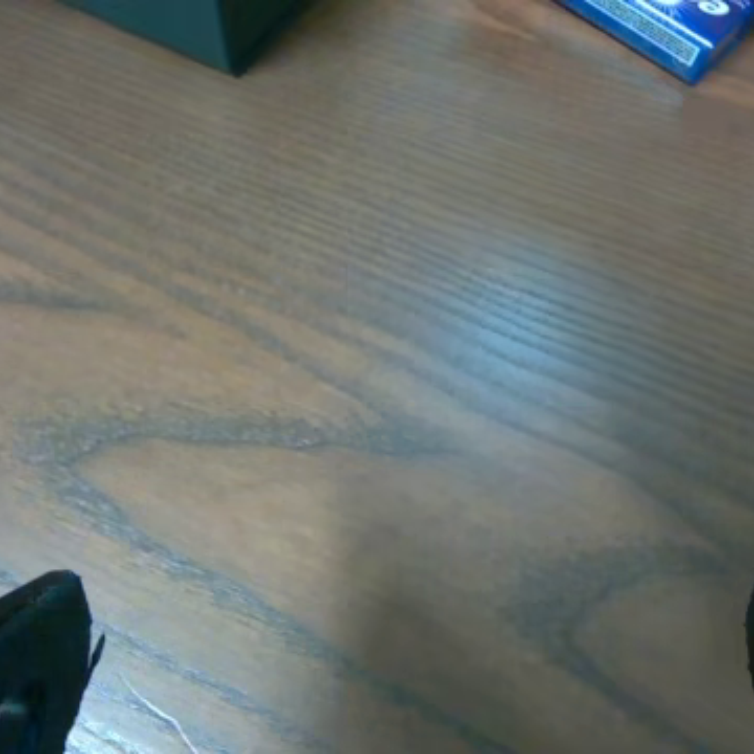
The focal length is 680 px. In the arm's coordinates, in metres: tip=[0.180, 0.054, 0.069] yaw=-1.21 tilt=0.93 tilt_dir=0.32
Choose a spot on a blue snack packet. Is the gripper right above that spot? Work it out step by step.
Blue snack packet: pixel (681, 32)
Going straight down, the gripper lands at: (389, 674)
Gap right in the picture ≈ 0.105 m
Gap up in the picture ≈ 0.223 m
Picture right, in the arm's axes = (cos(yaw), sin(yaw)) = (cos(-1.21), sin(-1.21)) = (0.353, -0.936)
Picture up, in the arm's axes = (-sin(yaw), cos(yaw)) = (0.936, 0.353)
Move = gap right · picture right + gap up · picture up = 0.105 · (0.353, -0.936) + 0.223 · (0.936, 0.353) = (0.246, -0.020) m
New position = tip + move = (0.180, 0.054) + (0.246, -0.020) = (0.426, 0.034) m
Length of the move = √(0.246² + (-0.020)²) = 0.247 m
Lined up (within 0.02 m)? 0.247 ≥ 0.02, so no
